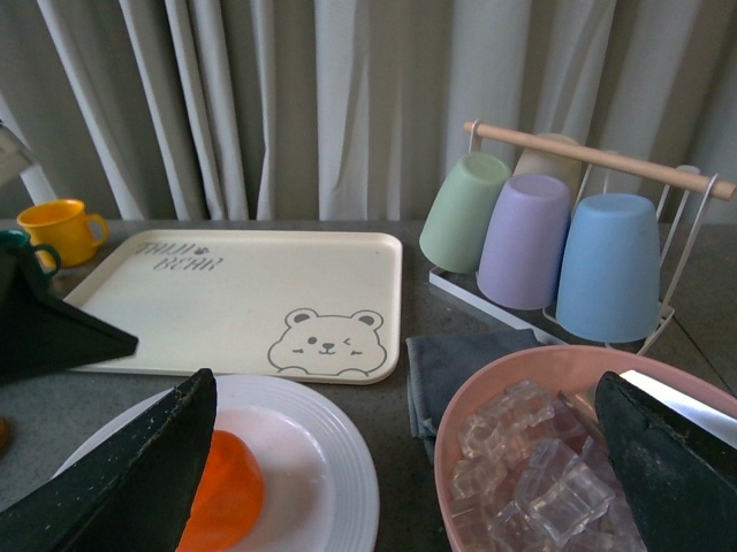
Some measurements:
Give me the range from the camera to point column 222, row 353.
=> Approx. 17.7 inches.
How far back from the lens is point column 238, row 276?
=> Approx. 22.1 inches.
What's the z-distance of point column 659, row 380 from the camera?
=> Approx. 11.4 inches.
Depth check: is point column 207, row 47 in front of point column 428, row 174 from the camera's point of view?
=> Yep.
